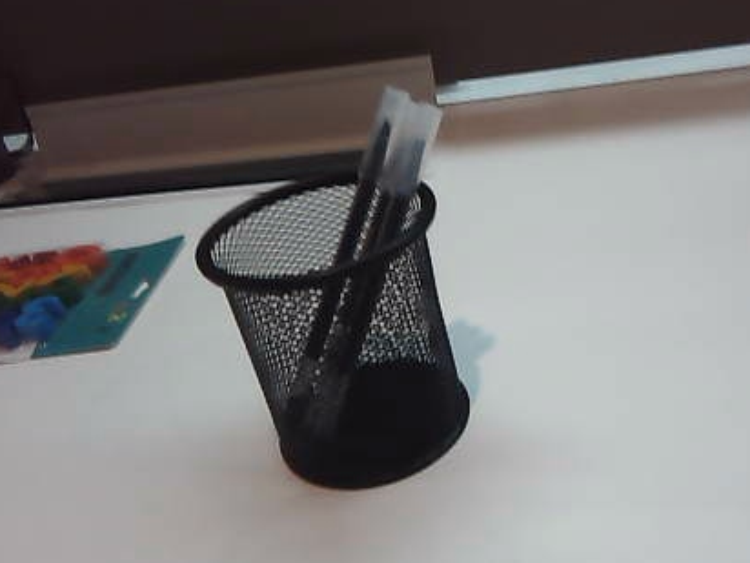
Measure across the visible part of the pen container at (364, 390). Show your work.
True size ≈ 12.7 cm
Edges: (307, 182), (358, 486)
Apparent size = √((358 - 307)² + (486 - 182)²) = 308 px
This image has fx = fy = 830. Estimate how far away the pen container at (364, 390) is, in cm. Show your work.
Distance from the camera = focal length × true size / apparent size = 830 × 12.7 / 308 = 34.2 cm
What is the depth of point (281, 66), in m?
0.71
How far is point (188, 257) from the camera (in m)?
0.54
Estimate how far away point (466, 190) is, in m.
0.56
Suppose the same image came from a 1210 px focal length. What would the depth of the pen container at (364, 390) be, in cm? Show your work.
Distance from the camera = focal length × true size / apparent size = 1210 × 12.7 / 308 = 49.9 cm
